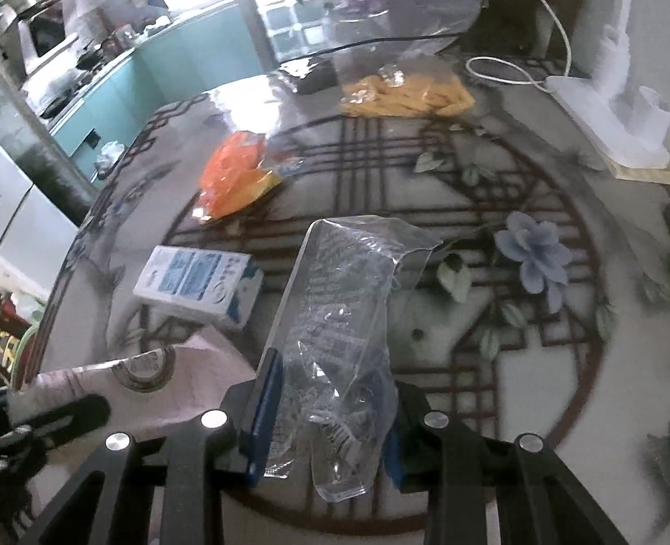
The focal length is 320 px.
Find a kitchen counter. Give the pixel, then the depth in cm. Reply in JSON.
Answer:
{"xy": [113, 62], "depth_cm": 166.0}

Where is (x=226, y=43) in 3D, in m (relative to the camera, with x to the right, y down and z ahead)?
(-0.817, -1.769, 1.930)

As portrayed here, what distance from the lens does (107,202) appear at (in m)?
0.419

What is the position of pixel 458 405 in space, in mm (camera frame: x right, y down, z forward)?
(82, 87, 188)

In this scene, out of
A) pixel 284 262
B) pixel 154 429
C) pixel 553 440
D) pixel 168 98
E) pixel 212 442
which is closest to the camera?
pixel 212 442

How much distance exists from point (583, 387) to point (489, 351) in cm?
8.2

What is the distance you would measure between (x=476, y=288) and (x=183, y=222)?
30.8cm

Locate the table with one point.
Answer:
(612, 452)

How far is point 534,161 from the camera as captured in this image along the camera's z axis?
0.285 m

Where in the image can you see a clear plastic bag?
[344, 304]

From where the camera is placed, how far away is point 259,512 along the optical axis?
0.564 ft

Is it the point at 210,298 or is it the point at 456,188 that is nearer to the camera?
the point at 210,298

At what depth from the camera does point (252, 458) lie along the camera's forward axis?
6.5cm

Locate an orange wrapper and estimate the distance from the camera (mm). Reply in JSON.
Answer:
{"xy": [234, 175], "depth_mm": 288}

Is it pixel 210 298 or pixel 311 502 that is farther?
pixel 210 298

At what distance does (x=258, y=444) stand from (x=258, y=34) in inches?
44.59

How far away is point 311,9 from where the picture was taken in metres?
0.767

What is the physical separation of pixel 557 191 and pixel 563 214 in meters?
0.030

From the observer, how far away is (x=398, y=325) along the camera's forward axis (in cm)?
22.7

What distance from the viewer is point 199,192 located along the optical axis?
36.2 centimetres

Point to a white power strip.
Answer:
(601, 115)

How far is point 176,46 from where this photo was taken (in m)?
1.866
